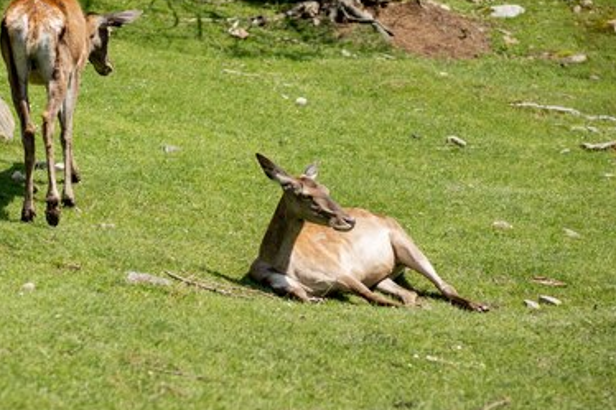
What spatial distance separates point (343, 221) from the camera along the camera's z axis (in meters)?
9.47

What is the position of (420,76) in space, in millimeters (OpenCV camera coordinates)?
(2047, -2340, 18678)

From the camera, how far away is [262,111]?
16.0 m

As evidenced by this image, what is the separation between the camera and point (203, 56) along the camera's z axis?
18.5 metres

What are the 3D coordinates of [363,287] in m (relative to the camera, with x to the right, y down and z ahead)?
(0.52, 0.78, 9.83)

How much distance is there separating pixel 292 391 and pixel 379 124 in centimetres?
963

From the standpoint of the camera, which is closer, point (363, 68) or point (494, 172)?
point (494, 172)

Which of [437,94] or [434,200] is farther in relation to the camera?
[437,94]

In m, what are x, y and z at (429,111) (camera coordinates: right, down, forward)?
(2.01, -1.57, 17.14)

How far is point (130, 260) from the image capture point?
9.26m

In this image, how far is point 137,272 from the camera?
29.3ft

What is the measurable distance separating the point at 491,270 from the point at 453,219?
1.62m

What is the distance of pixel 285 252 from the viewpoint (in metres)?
9.70

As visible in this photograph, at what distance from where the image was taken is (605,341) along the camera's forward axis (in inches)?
358

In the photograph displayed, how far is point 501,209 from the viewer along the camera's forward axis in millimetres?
13299

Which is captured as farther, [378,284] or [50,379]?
[378,284]

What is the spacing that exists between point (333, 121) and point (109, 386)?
32.5 ft

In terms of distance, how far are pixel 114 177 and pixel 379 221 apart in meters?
3.59

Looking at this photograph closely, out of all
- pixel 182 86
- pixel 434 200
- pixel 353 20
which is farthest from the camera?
pixel 353 20

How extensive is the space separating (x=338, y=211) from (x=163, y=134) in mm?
5375

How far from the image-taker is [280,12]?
21248mm

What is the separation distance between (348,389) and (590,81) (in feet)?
46.9

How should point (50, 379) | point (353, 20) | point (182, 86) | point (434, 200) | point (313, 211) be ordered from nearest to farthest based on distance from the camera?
point (50, 379)
point (313, 211)
point (434, 200)
point (182, 86)
point (353, 20)
